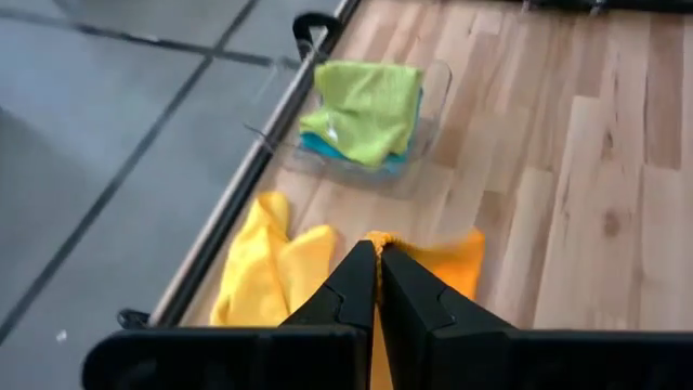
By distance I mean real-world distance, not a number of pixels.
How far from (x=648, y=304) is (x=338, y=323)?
47.1 centimetres

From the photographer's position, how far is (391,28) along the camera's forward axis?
66.6 centimetres

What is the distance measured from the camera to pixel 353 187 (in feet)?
1.678

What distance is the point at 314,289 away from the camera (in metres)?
0.424

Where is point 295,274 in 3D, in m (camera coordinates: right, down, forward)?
(-0.066, 0.094, 0.429)

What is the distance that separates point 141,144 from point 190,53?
73.7cm

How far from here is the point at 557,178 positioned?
0.467 meters

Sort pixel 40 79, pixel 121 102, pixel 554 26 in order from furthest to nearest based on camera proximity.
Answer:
pixel 40 79, pixel 121 102, pixel 554 26

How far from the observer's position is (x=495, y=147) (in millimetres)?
505

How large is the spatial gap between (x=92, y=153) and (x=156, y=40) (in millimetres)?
953

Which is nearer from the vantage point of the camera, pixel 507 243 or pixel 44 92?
pixel 507 243

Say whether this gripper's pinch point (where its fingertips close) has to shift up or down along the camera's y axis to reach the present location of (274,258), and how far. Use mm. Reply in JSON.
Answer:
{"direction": "down", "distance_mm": 56}

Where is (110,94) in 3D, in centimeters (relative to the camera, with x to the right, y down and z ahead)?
(-151.4, -65.7, 221.1)

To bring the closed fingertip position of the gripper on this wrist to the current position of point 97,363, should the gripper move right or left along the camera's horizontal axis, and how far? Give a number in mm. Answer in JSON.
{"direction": "left", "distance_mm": 35}

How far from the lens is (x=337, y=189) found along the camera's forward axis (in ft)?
1.693

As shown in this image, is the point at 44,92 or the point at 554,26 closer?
the point at 554,26

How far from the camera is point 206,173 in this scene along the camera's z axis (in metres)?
1.772

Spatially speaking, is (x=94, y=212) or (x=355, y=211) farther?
(x=94, y=212)

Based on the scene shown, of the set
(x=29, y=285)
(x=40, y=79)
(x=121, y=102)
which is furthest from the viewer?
(x=40, y=79)

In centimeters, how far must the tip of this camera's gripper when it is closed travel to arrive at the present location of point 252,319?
36.0

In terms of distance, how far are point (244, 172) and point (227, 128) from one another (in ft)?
4.861

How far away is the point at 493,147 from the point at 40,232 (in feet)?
7.227

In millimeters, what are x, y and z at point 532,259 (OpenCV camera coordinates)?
(223, 75, 423)

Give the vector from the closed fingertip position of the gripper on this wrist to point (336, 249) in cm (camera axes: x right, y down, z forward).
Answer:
(-2.7, 5.0, 36.2)

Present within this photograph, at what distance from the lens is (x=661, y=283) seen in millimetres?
388

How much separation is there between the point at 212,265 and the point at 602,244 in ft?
1.645

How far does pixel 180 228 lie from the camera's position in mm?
1640
